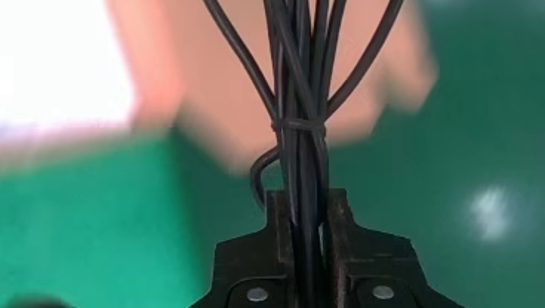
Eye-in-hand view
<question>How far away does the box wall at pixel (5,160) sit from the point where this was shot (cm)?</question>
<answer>38.5 cm</answer>
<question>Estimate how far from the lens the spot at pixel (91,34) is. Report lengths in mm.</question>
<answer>425 mm</answer>
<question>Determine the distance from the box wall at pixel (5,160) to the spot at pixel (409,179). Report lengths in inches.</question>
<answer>13.7 in</answer>
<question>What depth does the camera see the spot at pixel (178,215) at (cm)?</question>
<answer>45.1 cm</answer>
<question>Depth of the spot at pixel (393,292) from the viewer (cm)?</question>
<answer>11.2 cm</answer>
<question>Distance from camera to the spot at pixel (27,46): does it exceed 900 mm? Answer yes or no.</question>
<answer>no</answer>
